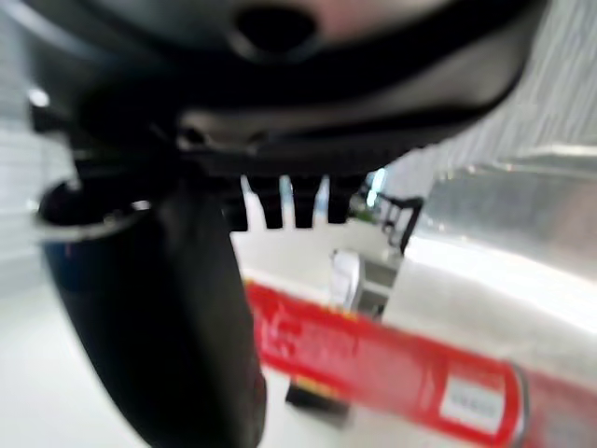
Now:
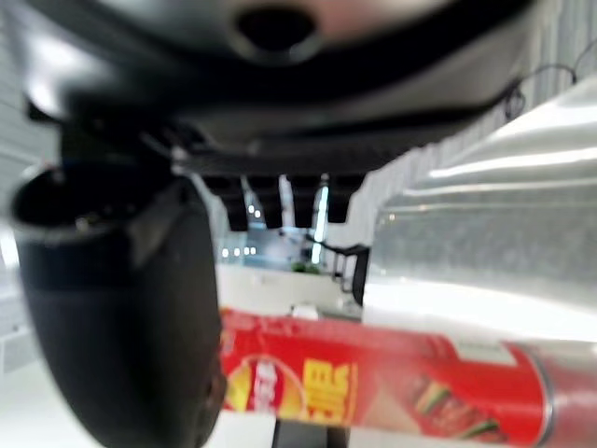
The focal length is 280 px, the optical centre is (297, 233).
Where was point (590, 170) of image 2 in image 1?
out of view
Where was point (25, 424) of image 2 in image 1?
hidden
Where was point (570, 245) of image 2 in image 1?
out of view
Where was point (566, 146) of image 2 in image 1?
out of view
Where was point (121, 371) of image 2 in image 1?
on the gripper
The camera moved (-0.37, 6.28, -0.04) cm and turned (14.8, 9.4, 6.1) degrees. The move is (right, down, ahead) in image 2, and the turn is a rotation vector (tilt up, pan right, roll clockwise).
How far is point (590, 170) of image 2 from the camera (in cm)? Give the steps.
Same point in image 1: out of view, so can't triangulate
Depth by eye ≈ 17.6 cm
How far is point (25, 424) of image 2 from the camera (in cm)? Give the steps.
Same point in image 1: hidden, so can't triangulate
Depth by eye ≈ 135.1 cm
